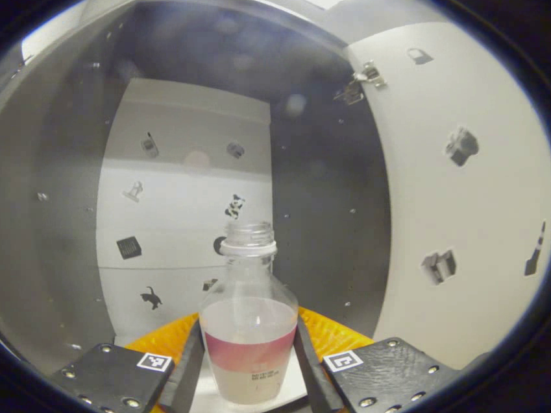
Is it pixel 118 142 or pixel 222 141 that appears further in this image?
pixel 222 141

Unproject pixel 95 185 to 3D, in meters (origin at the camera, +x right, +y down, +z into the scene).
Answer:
(-0.295, -0.041, 0.247)

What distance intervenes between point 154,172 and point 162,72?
0.834ft

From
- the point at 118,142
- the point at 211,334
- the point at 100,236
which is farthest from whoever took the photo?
the point at 118,142

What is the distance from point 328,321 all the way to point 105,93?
1.376ft

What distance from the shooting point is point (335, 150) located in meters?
0.33

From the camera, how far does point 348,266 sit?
0.972 feet

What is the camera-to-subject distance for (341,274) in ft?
1.00

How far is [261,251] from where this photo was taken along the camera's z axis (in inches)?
4.03

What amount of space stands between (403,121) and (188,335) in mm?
326

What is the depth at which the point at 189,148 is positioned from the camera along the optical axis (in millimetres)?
379

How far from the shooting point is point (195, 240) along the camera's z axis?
0.36m

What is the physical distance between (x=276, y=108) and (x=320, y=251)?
15.60 inches

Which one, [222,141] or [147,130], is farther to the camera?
[222,141]

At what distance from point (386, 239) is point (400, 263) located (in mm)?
42

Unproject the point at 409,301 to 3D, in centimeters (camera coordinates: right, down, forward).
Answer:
(17.2, 13.1, 19.2)

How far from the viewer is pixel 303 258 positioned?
38.5 cm

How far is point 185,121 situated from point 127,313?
45.9 centimetres

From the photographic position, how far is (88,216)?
21.7 centimetres

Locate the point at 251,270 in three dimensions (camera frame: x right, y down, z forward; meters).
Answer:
(-0.012, 0.038, 0.103)

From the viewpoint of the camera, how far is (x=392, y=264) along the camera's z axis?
0.23 meters

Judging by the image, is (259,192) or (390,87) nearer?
(390,87)

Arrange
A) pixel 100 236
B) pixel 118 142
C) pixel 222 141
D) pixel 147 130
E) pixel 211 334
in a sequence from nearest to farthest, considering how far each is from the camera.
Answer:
pixel 211 334, pixel 100 236, pixel 118 142, pixel 147 130, pixel 222 141
